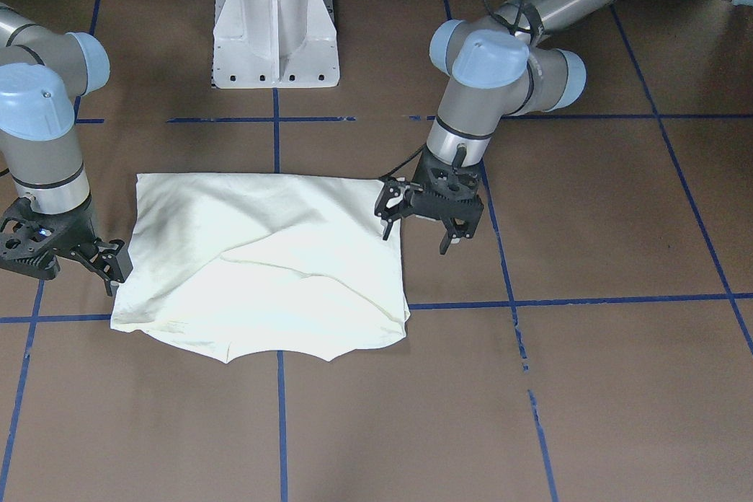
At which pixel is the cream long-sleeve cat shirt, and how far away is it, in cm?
(228, 267), 83.1 cm
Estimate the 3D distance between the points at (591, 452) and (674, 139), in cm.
67.4
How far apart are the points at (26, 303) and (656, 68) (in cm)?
135.9
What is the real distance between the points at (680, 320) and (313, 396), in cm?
64.4
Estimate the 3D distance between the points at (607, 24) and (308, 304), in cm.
97.3
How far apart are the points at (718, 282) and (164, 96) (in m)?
1.101
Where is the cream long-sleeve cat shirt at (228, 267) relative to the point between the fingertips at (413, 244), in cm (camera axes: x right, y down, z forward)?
-29.9, 3.7, 5.2
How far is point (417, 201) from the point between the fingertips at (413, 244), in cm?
9.2
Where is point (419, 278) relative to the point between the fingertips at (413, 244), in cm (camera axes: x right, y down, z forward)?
2.9, 5.9, 9.4
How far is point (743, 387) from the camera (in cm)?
81.4
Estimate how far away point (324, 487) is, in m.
0.724
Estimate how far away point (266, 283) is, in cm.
84.1
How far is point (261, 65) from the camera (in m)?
1.039
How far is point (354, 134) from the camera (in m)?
0.993
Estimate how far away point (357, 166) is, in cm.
96.4
